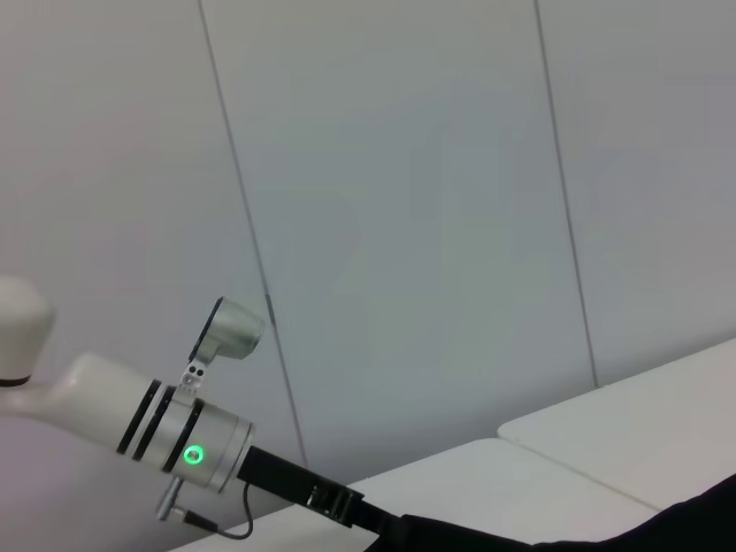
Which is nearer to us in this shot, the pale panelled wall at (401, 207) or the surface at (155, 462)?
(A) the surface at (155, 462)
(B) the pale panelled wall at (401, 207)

(A) the surface at (155, 462)

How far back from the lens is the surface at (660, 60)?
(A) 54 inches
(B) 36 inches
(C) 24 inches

(B) 36 inches

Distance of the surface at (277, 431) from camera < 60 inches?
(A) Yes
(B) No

(A) Yes

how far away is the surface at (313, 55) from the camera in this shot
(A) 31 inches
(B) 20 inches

(A) 31 inches

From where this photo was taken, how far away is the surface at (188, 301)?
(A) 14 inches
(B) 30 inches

(B) 30 inches

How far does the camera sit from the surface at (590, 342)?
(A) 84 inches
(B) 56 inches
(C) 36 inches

(C) 36 inches

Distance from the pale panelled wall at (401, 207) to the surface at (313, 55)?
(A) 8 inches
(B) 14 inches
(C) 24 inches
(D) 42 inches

(A) 8 inches

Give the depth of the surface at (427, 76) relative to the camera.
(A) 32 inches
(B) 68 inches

(A) 32 inches

